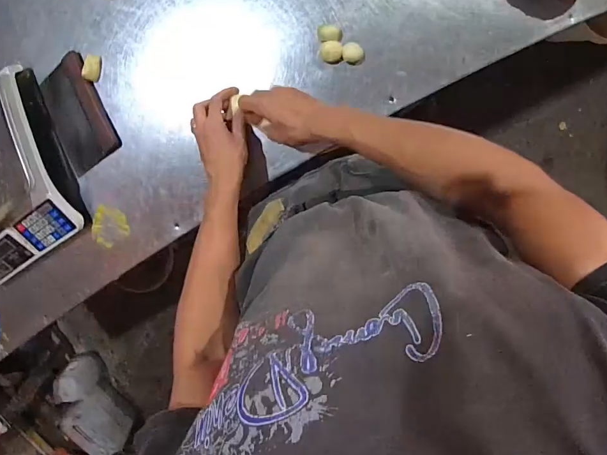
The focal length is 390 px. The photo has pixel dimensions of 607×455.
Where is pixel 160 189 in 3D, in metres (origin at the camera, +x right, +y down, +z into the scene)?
(-0.240, -0.062, 0.624)

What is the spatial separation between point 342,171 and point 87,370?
1.521 m

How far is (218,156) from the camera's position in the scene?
20.44 inches

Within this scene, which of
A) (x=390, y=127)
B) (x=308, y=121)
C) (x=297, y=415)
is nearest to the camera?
(x=297, y=415)

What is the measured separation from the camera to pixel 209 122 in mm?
534

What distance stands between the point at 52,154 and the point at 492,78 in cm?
149.0

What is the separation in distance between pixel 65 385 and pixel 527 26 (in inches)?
75.09

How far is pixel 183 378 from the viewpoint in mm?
374

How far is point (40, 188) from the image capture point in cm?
54.8

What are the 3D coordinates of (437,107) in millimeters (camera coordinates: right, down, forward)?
(514, -466, 1405)

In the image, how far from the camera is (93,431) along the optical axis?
137.2 centimetres

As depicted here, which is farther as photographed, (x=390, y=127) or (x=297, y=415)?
(x=390, y=127)

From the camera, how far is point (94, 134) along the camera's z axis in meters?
0.591

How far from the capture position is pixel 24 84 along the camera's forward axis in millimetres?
583

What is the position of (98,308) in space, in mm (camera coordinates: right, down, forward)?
(-962, 379, 1630)

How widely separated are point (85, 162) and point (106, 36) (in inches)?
8.77

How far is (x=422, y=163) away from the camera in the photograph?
377 mm

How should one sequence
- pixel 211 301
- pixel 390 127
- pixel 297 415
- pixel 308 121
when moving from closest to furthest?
pixel 297 415 → pixel 390 127 → pixel 211 301 → pixel 308 121

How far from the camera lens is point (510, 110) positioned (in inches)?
54.23

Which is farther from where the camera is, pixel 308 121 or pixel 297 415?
pixel 308 121

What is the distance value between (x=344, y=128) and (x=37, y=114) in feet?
1.915

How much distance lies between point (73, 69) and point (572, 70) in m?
1.787
